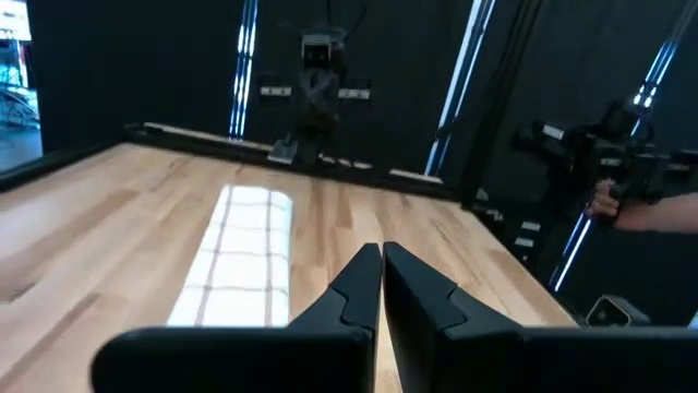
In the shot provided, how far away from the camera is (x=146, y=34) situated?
1334 millimetres

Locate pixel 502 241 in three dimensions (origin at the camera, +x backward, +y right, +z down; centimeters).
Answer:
(-64.5, 27.5, 7.5)

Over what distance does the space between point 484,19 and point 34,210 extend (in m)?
1.430

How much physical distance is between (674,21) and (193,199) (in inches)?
79.20

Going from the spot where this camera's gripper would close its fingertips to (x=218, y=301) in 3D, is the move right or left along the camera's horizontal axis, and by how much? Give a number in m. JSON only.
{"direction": "left", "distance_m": 0.140}

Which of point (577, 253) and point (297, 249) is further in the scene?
point (577, 253)

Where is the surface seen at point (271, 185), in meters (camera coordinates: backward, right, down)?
(-0.672, -0.154, -0.030)

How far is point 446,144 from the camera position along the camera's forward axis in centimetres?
147.3

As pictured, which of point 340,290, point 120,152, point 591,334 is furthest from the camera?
point 120,152

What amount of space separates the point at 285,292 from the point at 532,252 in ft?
2.259

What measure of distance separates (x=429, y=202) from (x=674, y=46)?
61.34 inches

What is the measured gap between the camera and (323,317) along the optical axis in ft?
0.202

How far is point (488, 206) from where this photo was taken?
2.631 ft

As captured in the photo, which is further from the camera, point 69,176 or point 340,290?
point 69,176

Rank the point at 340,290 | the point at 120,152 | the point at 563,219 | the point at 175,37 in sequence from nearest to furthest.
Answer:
the point at 340,290, the point at 120,152, the point at 563,219, the point at 175,37

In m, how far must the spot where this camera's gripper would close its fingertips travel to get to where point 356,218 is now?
0.497

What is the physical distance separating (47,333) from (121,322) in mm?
49

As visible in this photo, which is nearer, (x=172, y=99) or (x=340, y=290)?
(x=340, y=290)

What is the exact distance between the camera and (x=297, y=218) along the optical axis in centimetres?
55.8

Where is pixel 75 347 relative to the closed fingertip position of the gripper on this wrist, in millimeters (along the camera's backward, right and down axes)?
(-157, -221, 93)

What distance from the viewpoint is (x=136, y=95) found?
1.418 metres

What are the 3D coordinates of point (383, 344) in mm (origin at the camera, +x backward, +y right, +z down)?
(-345, 31, 141)

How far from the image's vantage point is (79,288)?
0.323 meters

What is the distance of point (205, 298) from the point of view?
34.3 centimetres

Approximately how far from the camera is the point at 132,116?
1.451 m

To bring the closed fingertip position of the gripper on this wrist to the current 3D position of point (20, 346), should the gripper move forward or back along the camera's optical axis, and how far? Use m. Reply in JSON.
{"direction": "forward", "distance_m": 0.150}

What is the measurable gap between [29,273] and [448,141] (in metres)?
1.379
